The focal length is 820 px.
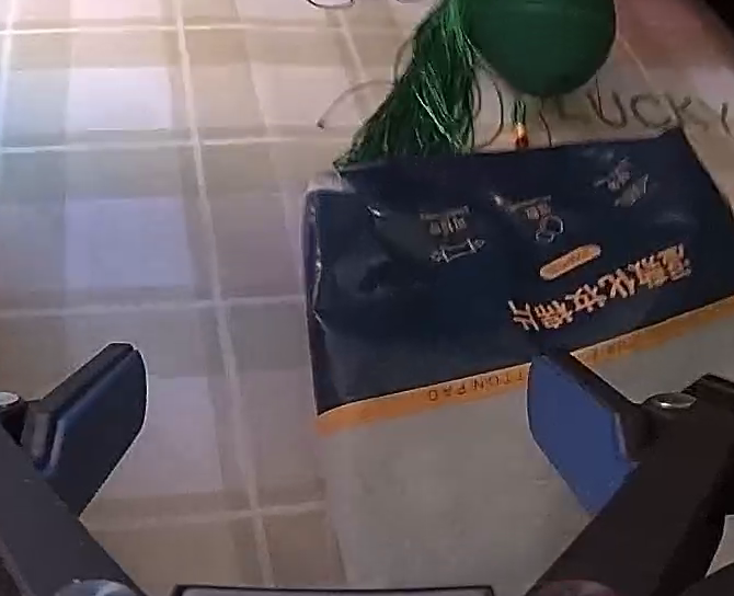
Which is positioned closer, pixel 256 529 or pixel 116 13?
pixel 256 529

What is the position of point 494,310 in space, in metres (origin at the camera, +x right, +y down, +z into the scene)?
(0.033, 0.004, 0.213)

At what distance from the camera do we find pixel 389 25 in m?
0.329

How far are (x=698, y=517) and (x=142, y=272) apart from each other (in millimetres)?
188

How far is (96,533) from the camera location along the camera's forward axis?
0.613 feet

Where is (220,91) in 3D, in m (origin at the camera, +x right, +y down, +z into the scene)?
(-0.053, -0.074, 0.285)

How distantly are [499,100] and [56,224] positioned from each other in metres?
0.174

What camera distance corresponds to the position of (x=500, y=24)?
0.967 feet

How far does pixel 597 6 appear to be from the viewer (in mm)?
278

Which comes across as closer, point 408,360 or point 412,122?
point 408,360

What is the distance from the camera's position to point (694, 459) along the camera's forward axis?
0.087 metres

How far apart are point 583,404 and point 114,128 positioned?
0.203 metres

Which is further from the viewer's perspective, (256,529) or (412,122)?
(412,122)

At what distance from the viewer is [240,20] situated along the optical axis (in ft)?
1.024

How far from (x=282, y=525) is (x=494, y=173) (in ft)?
0.408

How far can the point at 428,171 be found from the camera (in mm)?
243

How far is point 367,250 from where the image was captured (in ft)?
0.712

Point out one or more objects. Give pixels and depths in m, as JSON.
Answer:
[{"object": "soft pack", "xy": [515, 260], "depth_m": 0.227}, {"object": "green tasselled pouch", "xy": [542, 19], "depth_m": 0.279}, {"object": "checked worktop", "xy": [88, 128], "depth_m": 0.260}]
